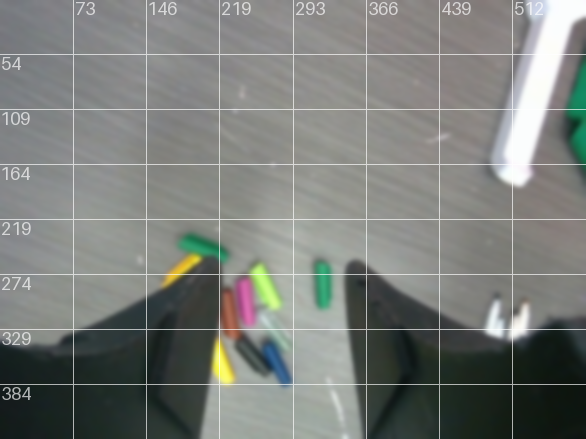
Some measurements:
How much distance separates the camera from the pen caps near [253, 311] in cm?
34.0
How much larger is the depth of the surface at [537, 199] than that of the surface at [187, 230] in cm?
6.0
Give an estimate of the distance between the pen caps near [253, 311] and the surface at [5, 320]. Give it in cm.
19.9
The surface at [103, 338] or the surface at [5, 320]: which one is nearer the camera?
surface at [103, 338]
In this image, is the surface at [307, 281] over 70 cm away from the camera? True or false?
false
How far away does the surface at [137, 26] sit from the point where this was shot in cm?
32.2
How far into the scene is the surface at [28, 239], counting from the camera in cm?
31.3
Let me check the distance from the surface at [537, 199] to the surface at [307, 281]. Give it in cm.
24.6
